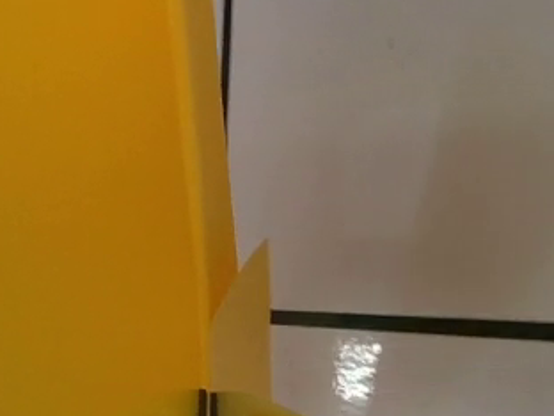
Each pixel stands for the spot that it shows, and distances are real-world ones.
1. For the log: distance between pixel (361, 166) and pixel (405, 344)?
A straight line from pixel (361, 166) to pixel (405, 344) would be 4 centimetres long.
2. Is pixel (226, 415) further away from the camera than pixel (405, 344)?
No.
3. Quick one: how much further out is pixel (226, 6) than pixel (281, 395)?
Pixel (226, 6) is farther from the camera than pixel (281, 395) by 3 centimetres.
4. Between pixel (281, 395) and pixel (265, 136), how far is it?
A straight line from pixel (265, 136) to pixel (281, 395) would be 7 centimetres long.
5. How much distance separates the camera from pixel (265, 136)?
Along the camera's viewing axis, pixel (265, 136) is 20 centimetres out.
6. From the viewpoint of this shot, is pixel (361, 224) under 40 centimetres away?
Yes.
